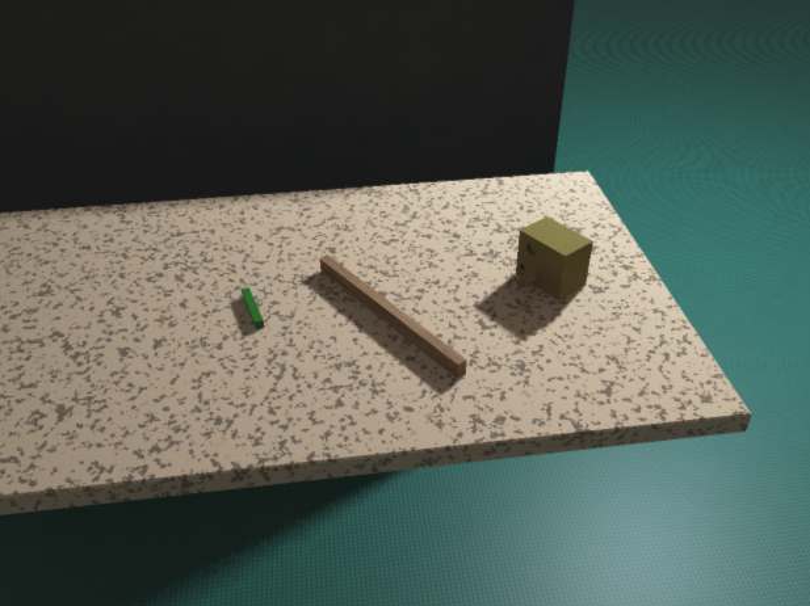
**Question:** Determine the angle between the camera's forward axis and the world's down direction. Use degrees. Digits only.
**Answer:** 52

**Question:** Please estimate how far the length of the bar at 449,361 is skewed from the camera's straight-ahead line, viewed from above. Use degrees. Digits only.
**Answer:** 38

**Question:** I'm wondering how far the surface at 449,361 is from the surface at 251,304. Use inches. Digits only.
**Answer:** 10.8

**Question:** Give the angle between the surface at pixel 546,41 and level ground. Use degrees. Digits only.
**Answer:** 90

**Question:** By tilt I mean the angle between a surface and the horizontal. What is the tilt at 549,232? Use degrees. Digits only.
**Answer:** 0

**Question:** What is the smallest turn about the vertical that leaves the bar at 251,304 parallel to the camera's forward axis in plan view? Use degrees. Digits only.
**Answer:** 22

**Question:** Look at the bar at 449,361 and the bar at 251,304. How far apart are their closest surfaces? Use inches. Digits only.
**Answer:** 4.1

